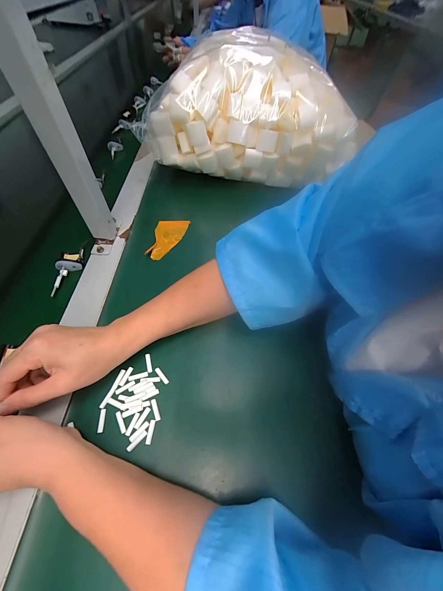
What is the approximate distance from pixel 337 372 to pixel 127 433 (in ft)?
0.76

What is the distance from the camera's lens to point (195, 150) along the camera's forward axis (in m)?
0.44

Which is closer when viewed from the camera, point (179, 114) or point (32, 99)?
point (32, 99)

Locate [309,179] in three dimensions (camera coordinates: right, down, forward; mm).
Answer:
(185, -242, 480)

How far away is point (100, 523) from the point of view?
16.6cm

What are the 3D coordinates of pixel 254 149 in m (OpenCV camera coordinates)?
(0.062, -0.272, 0.427)

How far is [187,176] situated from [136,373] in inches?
16.22

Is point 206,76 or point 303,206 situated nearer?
point 303,206

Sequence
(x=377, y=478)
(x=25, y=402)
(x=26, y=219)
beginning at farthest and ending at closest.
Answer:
(x=26, y=219) > (x=25, y=402) > (x=377, y=478)

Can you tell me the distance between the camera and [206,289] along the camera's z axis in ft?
0.93

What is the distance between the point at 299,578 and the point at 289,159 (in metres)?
0.54

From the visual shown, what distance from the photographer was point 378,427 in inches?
7.42

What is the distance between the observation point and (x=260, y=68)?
39.9cm

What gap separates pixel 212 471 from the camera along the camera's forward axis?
230mm

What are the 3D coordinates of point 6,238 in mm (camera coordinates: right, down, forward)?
(-927, -248, 987)

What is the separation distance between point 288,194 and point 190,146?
228 mm

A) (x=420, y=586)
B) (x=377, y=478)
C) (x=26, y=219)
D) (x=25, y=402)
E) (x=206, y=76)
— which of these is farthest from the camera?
(x=26, y=219)

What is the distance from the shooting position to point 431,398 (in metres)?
0.16

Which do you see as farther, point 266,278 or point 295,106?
point 295,106

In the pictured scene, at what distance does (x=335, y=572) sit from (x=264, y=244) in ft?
0.85

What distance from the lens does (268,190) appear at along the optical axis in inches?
19.94

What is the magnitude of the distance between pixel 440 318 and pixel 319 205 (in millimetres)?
142

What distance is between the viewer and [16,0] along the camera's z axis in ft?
0.63
